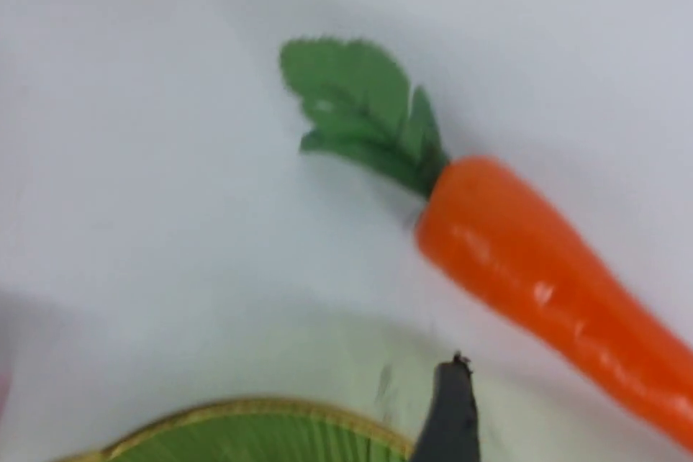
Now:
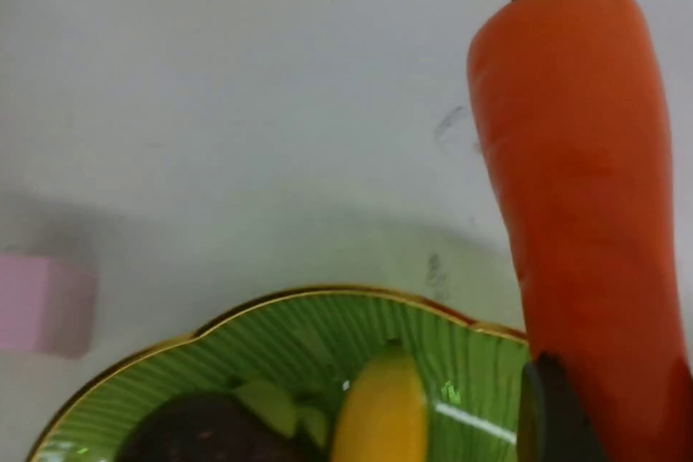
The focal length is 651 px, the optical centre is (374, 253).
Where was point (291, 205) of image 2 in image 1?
[239, 302]
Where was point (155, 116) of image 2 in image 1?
[101, 198]
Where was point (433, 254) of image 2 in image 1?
[393, 365]
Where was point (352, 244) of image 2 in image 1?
[303, 349]
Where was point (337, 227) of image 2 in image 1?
[288, 329]
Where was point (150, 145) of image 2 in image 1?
[92, 229]
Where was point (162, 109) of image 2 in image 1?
[109, 191]
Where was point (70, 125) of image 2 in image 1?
[9, 204]
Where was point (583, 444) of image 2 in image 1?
on the gripper
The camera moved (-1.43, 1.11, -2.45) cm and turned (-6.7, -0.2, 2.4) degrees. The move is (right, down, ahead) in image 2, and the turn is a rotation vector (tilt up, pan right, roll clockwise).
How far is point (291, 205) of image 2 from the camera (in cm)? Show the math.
In image 1: (239, 302)
Lens distortion: small
Without the rotation = (239, 302) rotated by (6.7, 0.2, -2.4) degrees = (242, 231)
Disparity in x = 242 - 291 = -49 px
Pixels from centre = 242 - 374 = -132 px
Depth = (focal length · move right - pixels from centre · move ahead) / disparity = (651 · (-1.43) - (-132) · (-2.45)) / (-49) = (-930.93 - 323.4) / (-49) = -1254.33 / (-49) = 25.6 cm
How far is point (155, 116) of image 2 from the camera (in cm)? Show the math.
In image 1: (101, 198)
Lens distortion: small
Without the rotation = (101, 198) rotated by (6.7, 0.2, -2.4) degrees = (96, 132)
Disparity in x = 96 - 155 = -59 px
Pixels from centre = 96 - 374 = -278 px
Depth = (focal length · move right - pixels from centre · move ahead) / disparity = (651 · (-1.43) - (-278) · (-2.45)) / (-59) = (-930.93 - 681.1) / (-59) = -1612.03 / (-59) = 27.3 cm
